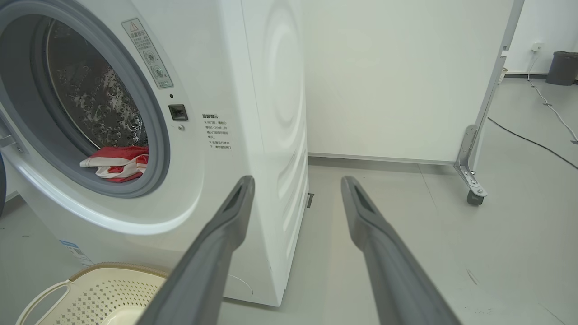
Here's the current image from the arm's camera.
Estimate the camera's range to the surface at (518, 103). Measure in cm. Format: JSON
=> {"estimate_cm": 193.2}
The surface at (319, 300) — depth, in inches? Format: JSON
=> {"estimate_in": 21.3}
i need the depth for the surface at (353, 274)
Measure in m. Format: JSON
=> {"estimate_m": 0.592}
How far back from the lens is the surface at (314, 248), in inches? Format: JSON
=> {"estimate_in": 26.5}
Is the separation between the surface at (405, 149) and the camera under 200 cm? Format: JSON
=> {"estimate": true}
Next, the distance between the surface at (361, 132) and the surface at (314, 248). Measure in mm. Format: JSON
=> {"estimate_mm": 502}
